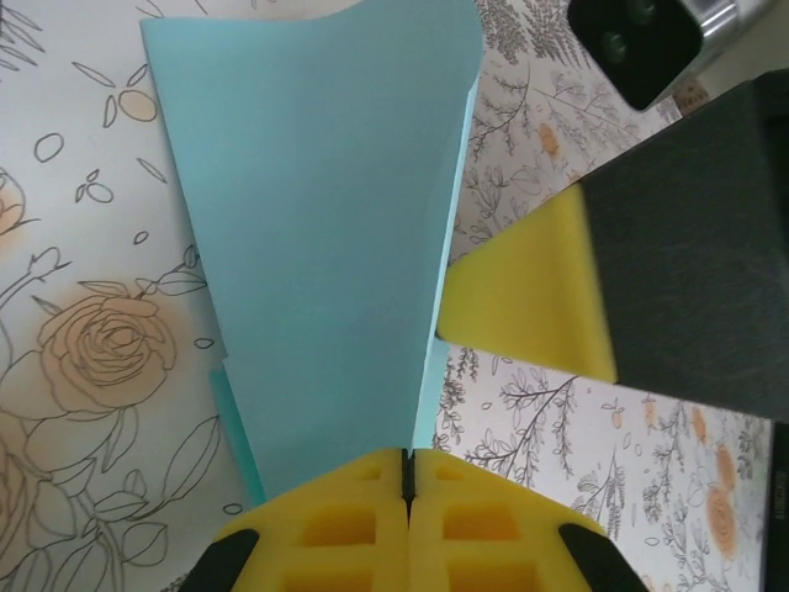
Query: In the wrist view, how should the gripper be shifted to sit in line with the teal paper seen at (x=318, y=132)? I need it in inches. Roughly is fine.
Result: 1in left, then 2in up.
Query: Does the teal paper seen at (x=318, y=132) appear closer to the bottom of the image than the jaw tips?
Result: No.
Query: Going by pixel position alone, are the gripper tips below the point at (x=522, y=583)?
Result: No.
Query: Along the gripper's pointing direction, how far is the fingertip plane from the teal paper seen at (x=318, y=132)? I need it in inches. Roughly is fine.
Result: 3in.
